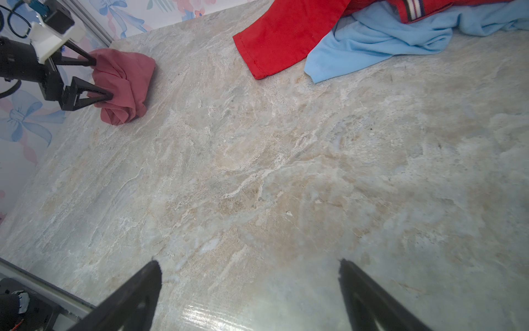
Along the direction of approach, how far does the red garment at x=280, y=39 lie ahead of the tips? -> 39.8 cm forward.
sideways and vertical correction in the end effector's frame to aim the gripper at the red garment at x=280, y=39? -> 6.2 cm right and 13.1 cm up.
